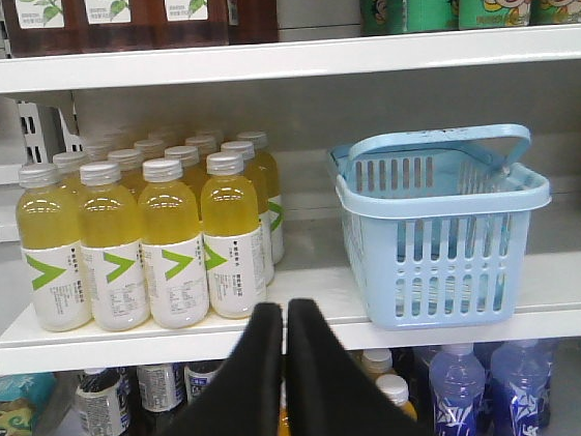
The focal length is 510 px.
> Quick one: depth of the basket located at (444, 262)?
505 mm
> between point (308, 201) and point (80, 216) which is further from camera
point (308, 201)
> Order point (356, 296) and point (312, 428) by distance to the camera: which is closest?
point (312, 428)
> Give the depth of point (200, 310) relative to the camera.
570 mm
> Which is nearest the camera out of point (396, 224) and point (515, 420)?
point (396, 224)
